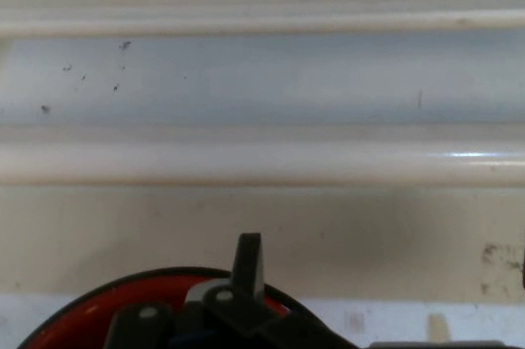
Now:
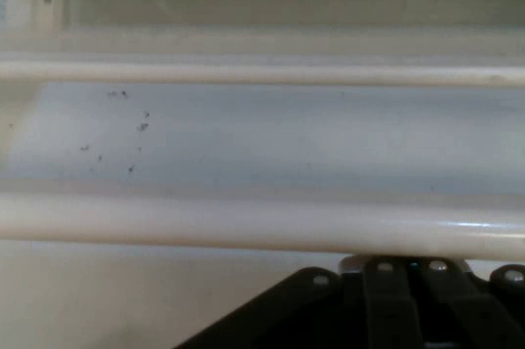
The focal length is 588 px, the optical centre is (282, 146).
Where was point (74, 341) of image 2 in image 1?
[71, 252]
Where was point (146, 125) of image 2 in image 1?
[130, 41]
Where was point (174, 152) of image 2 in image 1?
[159, 68]
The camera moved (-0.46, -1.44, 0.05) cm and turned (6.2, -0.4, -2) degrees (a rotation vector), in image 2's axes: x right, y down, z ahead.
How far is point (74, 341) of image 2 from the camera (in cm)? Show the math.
Match in image 1: (71, 252)
Lens distortion: small
Without the rotation = (71, 252) rotated by (-6.2, 0.4, 2) degrees = (66, 311)
Disparity in y = 311 - 341 = -30 px
Pixels from centre = 311 - 146 = 165 px
Depth = (focal length * move down - pixels from centre * move ahead) / disparity = (588 * (-1.44) - 165 * 0.05) / (-30) = (-846.72 - 8.25) / (-30) = -854.97 / (-30) = 28.5 cm
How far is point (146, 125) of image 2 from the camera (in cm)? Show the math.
Match in image 1: (130, 41)
Lens distortion: small
Without the rotation = (130, 41) rotated by (-6.2, 0.4, 2) degrees = (139, 101)
Disparity in y = 101 - 125 = -24 px
Pixels from centre = 101 - 146 = -45 px
Depth = (focal length * move down - pixels from centre * move ahead) / disparity = (588 * (-1.44) - (-45) * 0.05) / (-24) = (-846.72 - (-2.25)) / (-24) = -844.47 / (-24) = 35.2 cm
